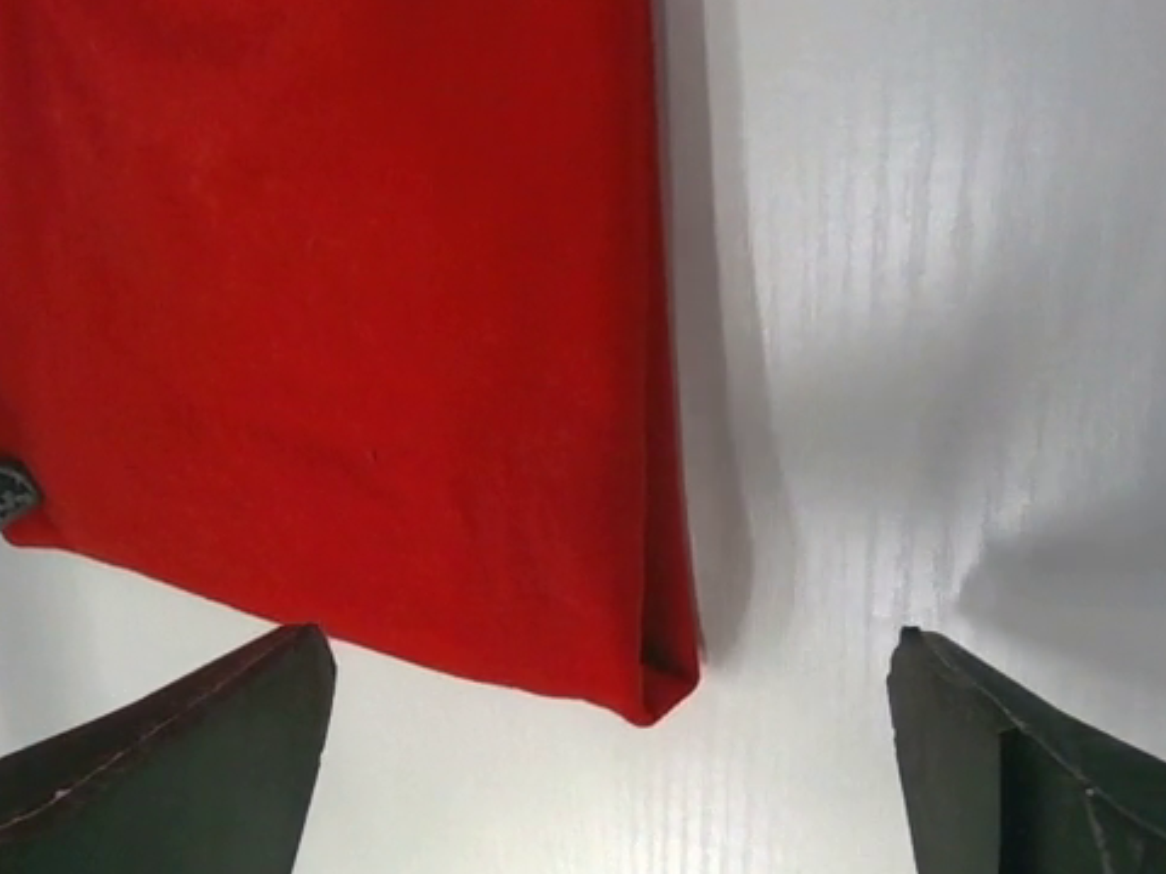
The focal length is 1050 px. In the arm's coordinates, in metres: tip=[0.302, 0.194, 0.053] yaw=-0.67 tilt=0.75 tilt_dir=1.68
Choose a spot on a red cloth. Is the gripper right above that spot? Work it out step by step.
Red cloth: pixel (258, 176)
Going straight down, the gripper lands at: (728, 564)
Gap right in the image ≈ -0.097 m
Gap up in the image ≈ 0.063 m
Image right, in the arm's axes = (cos(yaw), sin(yaw)) = (cos(-0.67), sin(-0.67)) = (0.784, -0.621)
Image up, in the arm's axes = (-sin(yaw), cos(yaw)) = (0.621, 0.784)
Move = gap right * image right + gap up * image up = -0.097 * (0.784, -0.621) + 0.063 * (0.621, 0.784) = (-0.037, 0.110) m
Goal = tip + move = (0.302, 0.194) + (-0.037, 0.110) = (0.265, 0.304) m
Length of the move = sqrt((-0.037)^2 + 0.110^2) = 0.116 m
Lined up (within 0.02 m)? 0.116 >= 0.02, so no
